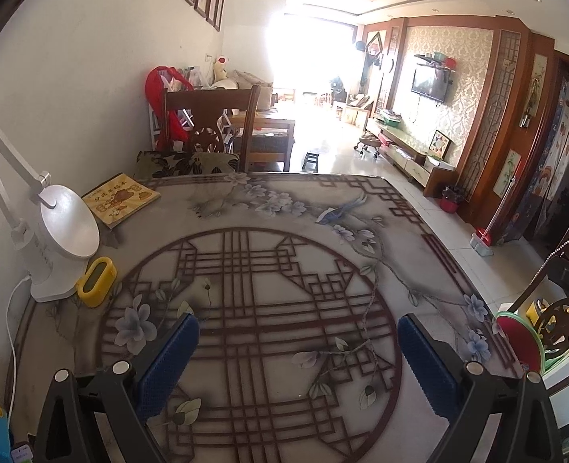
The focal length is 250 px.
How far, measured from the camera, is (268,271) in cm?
38.4

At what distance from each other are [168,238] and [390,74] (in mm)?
4310

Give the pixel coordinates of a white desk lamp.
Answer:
(59, 238)

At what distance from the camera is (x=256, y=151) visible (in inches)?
83.40

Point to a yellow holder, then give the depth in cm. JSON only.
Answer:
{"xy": [96, 276], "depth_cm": 30.4}

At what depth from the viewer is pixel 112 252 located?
0.380m

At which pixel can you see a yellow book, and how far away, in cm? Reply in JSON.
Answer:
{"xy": [120, 198], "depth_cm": 50.9}

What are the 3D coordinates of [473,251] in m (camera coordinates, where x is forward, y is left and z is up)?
(1.726, -1.684, -0.150)

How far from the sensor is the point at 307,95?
4.623m

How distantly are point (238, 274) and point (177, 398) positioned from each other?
0.681ft

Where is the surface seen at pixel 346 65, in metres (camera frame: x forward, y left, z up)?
(4.226, -1.245, 3.529)

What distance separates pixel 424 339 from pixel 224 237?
0.398 metres

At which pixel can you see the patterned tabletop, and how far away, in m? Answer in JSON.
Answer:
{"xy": [282, 266], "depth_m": 0.396}

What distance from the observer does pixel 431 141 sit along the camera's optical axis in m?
2.617

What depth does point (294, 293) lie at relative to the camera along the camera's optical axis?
0.354 metres

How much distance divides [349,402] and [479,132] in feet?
9.109

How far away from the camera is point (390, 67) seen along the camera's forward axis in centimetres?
318.1

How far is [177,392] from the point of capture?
0.221 m

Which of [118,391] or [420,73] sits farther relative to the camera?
[420,73]

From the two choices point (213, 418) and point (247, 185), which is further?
point (247, 185)

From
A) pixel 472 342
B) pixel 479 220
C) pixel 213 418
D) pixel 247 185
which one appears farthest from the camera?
pixel 479 220
